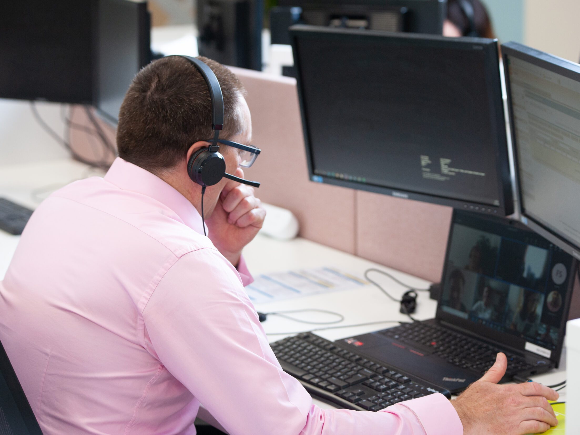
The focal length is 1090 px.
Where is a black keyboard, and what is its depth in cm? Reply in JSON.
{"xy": [346, 374], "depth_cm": 190.4}
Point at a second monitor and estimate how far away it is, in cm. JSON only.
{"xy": [405, 116], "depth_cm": 211.8}
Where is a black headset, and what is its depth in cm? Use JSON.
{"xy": [211, 155], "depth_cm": 173.2}
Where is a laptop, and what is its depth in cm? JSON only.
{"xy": [484, 307], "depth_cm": 206.8}
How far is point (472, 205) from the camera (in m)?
2.08
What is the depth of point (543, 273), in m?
1.98
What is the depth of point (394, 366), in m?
1.94
